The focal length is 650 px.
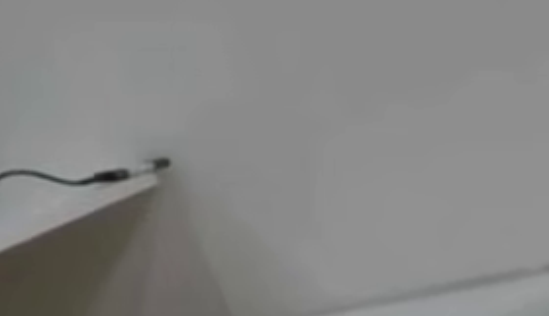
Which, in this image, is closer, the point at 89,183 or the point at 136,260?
the point at 89,183

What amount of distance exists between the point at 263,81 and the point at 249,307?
266 mm

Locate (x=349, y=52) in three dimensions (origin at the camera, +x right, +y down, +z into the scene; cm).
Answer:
(8.2, -11.2, 69.6)

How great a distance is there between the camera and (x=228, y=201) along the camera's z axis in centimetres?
76.6

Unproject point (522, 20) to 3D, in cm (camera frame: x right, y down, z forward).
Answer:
(25.3, -14.3, 63.8)

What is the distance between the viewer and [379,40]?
68.5cm

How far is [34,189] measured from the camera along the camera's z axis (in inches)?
29.89

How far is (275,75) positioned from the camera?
2.379 ft

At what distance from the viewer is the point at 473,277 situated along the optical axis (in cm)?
69.7

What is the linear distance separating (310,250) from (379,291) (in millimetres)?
93

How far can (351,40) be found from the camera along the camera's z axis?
0.694 m

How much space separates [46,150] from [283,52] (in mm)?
307

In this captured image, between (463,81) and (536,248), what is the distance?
0.661 feet

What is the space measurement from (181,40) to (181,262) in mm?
255

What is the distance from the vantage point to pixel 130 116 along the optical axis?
30.77 inches

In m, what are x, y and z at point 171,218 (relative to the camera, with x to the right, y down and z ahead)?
(-0.115, 0.072, 0.789)

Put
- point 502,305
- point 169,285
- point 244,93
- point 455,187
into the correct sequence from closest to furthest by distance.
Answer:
1. point 502,305
2. point 455,187
3. point 244,93
4. point 169,285

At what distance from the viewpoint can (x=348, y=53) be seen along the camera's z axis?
0.697m

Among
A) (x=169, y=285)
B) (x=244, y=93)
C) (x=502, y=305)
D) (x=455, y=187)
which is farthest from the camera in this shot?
(x=169, y=285)

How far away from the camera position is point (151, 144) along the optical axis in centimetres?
78.1

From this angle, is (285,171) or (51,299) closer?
(285,171)

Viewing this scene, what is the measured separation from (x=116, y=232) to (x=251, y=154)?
0.195 metres

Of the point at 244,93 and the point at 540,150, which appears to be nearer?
the point at 540,150
